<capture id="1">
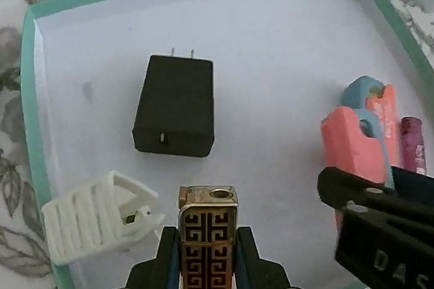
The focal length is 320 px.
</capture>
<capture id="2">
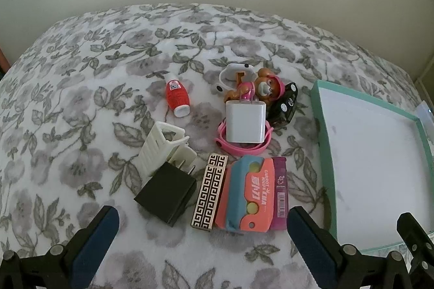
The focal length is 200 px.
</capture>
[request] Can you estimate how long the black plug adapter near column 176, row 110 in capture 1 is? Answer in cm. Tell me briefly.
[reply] Around 5.5 cm, longest side.
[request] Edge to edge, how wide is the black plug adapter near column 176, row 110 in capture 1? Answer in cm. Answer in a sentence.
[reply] My estimate is 3.9 cm.
